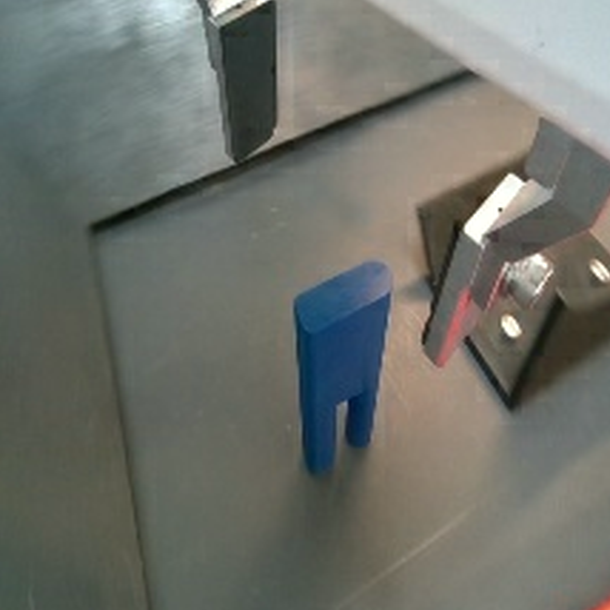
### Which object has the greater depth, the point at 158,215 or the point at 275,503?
point at 158,215

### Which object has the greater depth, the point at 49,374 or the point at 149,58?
point at 149,58

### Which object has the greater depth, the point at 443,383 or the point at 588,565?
point at 443,383

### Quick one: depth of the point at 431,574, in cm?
21.6

